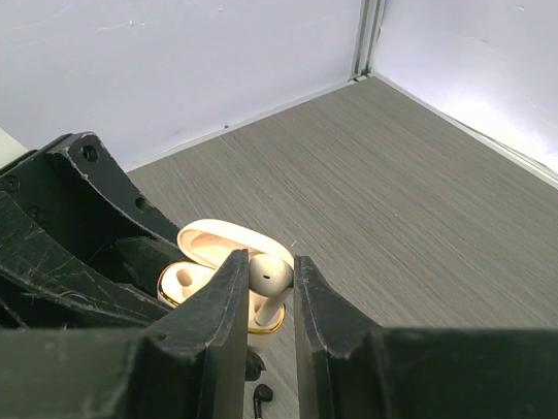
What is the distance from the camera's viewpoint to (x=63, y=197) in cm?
17.6

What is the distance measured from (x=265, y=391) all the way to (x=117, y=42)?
472mm

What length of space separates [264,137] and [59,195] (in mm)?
486

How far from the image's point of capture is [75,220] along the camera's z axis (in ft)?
0.59

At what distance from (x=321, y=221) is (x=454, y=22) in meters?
0.41

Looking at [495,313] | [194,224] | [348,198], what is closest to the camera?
[194,224]

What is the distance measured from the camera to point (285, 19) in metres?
0.67

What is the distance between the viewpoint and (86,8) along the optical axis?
0.49m

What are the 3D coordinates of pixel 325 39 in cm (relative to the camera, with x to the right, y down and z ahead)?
(8.5, -31.0, 74.3)

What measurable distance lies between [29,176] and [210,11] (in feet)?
1.65

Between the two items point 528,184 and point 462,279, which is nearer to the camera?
point 462,279

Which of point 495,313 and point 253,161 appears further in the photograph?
point 253,161

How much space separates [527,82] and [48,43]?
65.9 centimetres

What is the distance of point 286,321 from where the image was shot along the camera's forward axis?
425mm

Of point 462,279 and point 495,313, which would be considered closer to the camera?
point 495,313

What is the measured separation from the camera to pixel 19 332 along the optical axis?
34mm

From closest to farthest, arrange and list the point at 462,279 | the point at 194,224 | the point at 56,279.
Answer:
the point at 56,279, the point at 194,224, the point at 462,279

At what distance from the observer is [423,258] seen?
48.5 cm

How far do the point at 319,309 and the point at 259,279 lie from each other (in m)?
0.06

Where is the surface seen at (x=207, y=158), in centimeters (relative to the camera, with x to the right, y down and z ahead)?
(-10.6, -7.6, 60.5)

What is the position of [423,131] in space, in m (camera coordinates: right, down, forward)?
(0.235, -0.127, 0.660)

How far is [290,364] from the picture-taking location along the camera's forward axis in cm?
39.5

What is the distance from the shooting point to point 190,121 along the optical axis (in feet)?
2.23
